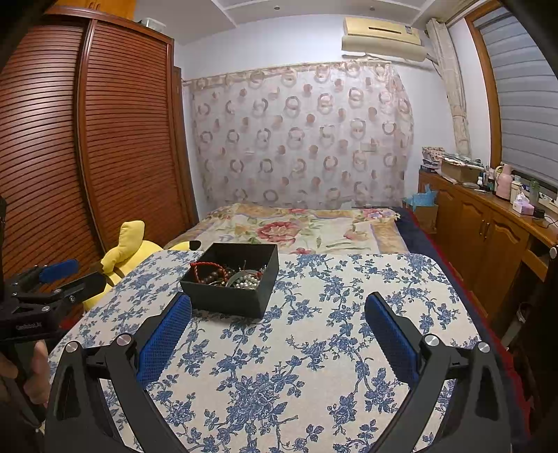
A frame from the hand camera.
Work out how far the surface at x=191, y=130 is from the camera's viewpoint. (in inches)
roughly 81.7 inches

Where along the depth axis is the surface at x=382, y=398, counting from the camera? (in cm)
roughly 15.8 centimeters

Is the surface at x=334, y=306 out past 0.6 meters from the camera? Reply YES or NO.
NO

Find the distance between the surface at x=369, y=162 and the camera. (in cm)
roughly 191.5 centimeters

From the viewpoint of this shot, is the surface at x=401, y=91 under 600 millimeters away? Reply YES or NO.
NO

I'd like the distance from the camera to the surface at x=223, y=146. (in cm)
roughly 211.4 centimeters

